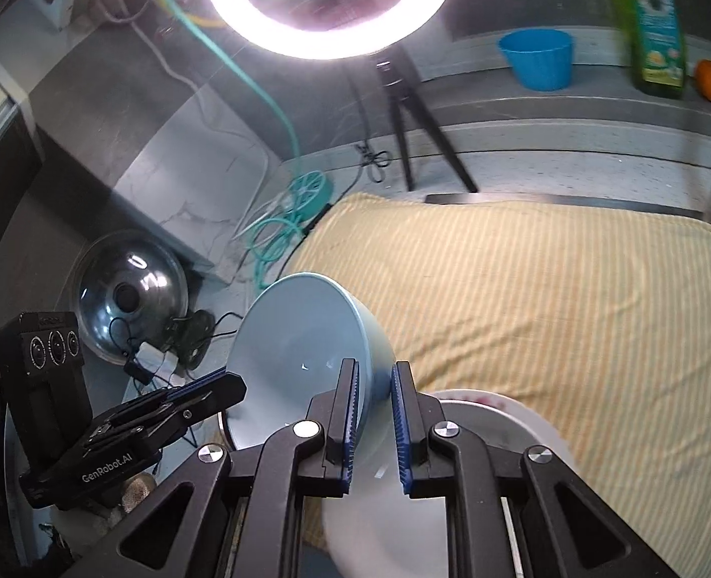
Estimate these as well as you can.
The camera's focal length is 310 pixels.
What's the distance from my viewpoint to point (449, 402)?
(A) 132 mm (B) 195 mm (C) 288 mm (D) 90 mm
B
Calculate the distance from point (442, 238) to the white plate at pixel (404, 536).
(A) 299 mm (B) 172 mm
A
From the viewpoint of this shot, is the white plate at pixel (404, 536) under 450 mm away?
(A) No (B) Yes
B
